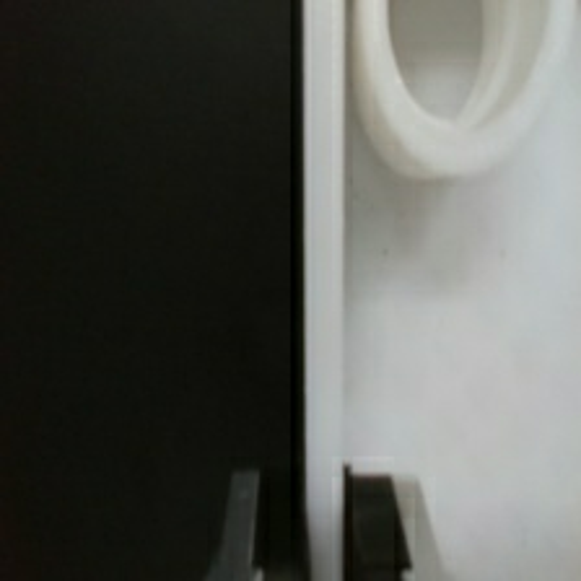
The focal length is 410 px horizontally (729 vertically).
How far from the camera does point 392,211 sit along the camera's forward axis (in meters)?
0.093

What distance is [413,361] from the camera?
0.095 m

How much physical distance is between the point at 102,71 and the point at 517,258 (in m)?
0.099

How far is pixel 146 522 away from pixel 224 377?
3.1 centimetres

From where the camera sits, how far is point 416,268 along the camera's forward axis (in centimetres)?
9.3

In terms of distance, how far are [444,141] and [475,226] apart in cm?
3.0

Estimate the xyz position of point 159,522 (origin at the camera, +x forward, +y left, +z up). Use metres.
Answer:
(0.106, 0.035, -0.035)

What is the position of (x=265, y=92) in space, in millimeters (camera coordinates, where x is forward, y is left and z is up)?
(96, 7, 25)

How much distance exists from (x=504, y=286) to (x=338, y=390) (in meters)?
0.047

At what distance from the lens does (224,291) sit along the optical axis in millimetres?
100

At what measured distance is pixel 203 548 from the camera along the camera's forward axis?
0.106 metres

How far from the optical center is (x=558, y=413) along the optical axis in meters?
0.094

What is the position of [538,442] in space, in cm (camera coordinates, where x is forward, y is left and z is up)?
(9.4, -5.6, -2.0)

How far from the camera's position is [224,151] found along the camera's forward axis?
0.098 m

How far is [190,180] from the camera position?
9.9cm

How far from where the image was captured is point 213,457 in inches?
4.08

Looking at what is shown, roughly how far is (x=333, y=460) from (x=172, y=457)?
55 mm
